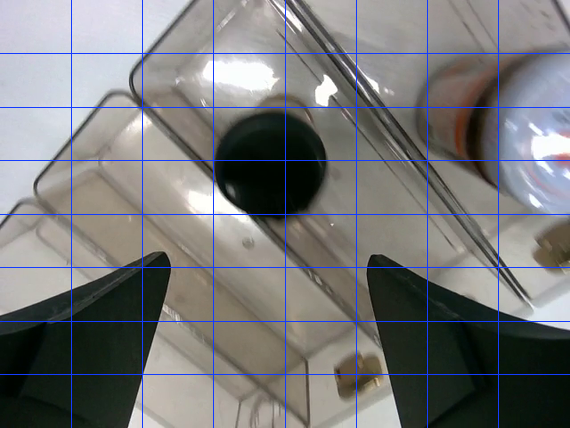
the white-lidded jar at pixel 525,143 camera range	12.2 centimetres
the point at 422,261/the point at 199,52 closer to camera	the point at 199,52
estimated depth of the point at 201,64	20.5 centimetres
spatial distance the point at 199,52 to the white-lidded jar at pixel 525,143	17.2 centimetres
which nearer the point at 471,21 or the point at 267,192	the point at 267,192
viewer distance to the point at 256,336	28.2 centimetres
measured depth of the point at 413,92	20.7 centimetres
